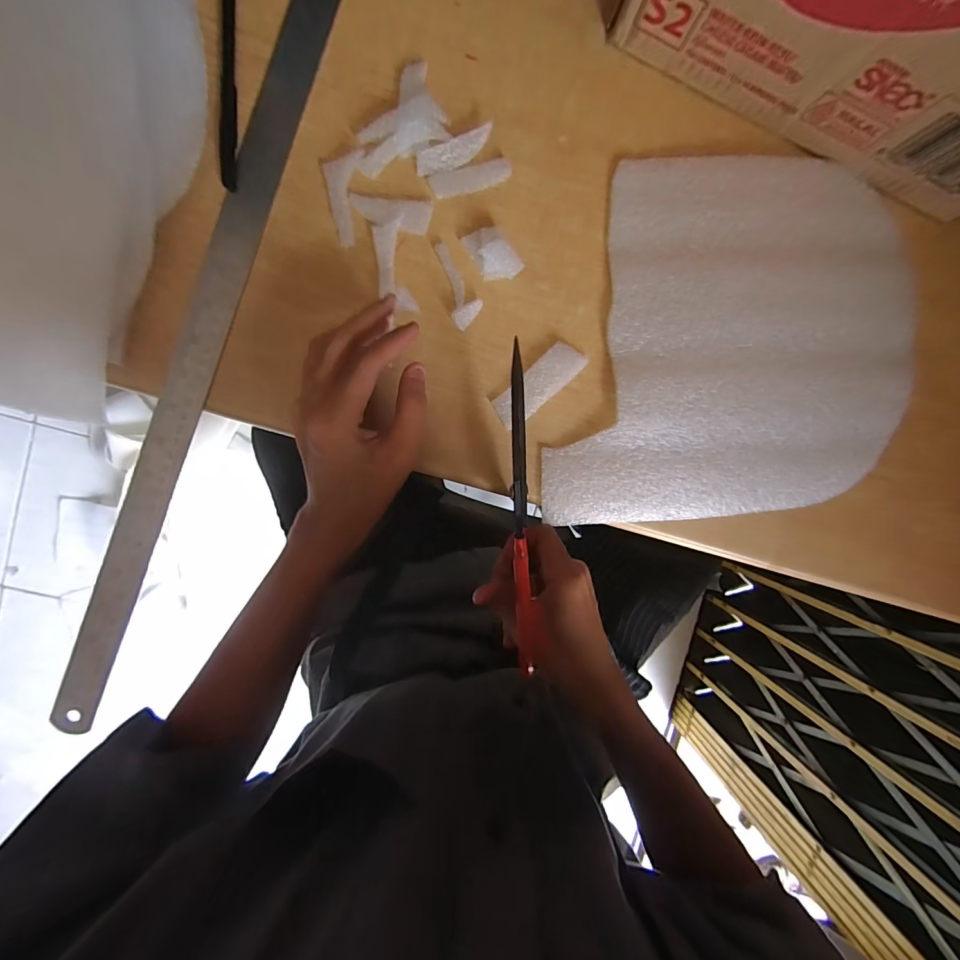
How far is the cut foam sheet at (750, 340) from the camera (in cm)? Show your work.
Opposite edges: (545, 449), (884, 449)
True size ≈ 25.8 cm
Size in the image = 884 - 545 = 339 px
Focal length ≈ 420 px
Distance = focal length × true size / size in the image = 420 × 25.8 / 339 = 32.0 cm
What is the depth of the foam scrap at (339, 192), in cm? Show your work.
Opposite edges: (354, 149), (344, 247)
True size ≈ 6.9 cm
Size in the image = √((354 - 344)² + (247 - 149)²) = 99 px
Distance = focal length × true size / size in the image = 420 × 6.9 / 99 = 29.3 cm
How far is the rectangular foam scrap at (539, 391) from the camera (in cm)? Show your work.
Opposite edges: (500, 420), (576, 350)
True size ≈ 7.8 cm
Size in the image = √((576 - 500)² + (420 - 350)²) = 103 px
Distance = focal length × true size / size in the image = 420 × 7.8 / 103 = 31.8 cm
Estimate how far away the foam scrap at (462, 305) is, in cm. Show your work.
Opposite edges: (441, 241), (463, 331)
True size ≈ 6.7 cm
Size in the image = √((463 - 441)² + (331 - 241)²) = 93 px
Distance = focal length × true size / size in the image = 420 × 6.7 / 93 = 30.3 cm
